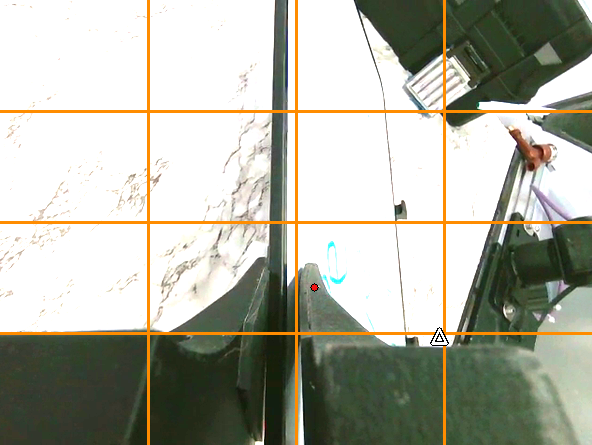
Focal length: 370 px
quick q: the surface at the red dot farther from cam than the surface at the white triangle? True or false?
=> false
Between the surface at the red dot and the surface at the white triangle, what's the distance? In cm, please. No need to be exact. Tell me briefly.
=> Somewhere around 38 cm.
